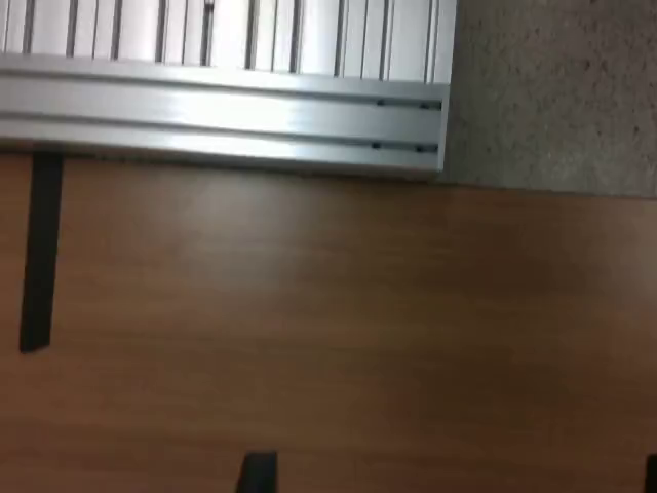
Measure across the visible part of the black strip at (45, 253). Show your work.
Real size ≈ 2.3 cm
Opposite edges: (26, 252), (57, 254)
Size in the image = sqrt((57 - 26)^2 + (254 - 252)^2) = 31 px
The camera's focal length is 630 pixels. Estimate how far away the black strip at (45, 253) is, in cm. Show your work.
Depth = focal length * real size / size in the image = 630 * 2.3 / 31 = 46.7 cm
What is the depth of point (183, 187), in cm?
48.1
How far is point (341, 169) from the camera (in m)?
0.448
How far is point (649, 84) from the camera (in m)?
1.211
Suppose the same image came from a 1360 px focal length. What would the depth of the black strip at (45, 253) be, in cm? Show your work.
Depth = focal length * real size / size in the image = 1360 * 2.3 / 31 = 100.9 cm
